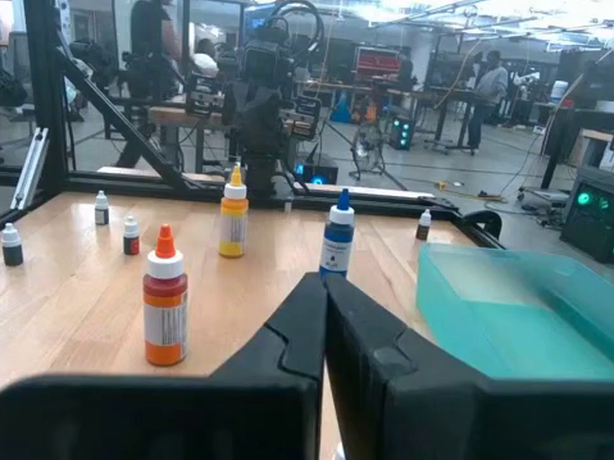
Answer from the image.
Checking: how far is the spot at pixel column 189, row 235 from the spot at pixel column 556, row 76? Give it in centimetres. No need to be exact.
roughly 500cm

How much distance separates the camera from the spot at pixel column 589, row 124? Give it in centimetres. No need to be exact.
I'd say 382cm.

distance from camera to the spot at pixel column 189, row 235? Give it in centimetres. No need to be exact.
Close to 60cm.

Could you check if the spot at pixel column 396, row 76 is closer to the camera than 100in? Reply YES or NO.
NO

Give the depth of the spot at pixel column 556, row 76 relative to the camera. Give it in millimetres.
4436mm, roughly.

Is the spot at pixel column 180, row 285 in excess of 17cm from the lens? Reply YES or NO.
YES

